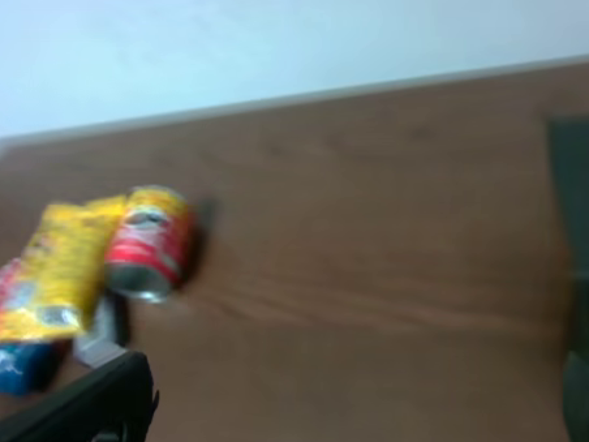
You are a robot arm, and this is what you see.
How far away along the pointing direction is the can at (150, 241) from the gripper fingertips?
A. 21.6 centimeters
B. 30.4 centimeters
B. 30.4 centimeters
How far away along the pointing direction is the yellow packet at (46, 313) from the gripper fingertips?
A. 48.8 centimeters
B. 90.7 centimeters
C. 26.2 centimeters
C. 26.2 centimeters
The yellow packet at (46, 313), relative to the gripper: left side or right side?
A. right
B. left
B. left
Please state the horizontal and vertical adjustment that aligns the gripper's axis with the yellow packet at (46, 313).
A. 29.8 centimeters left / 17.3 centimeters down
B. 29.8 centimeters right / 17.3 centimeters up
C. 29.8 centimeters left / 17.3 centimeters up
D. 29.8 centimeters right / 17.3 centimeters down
A. 29.8 centimeters left / 17.3 centimeters down
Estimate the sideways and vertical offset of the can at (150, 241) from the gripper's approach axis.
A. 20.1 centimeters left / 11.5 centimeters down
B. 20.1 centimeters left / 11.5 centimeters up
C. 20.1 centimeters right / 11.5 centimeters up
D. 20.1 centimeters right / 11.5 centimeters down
A. 20.1 centimeters left / 11.5 centimeters down
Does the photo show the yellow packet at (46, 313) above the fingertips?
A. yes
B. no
A. yes
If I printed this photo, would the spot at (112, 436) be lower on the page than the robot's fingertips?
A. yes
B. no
A. yes
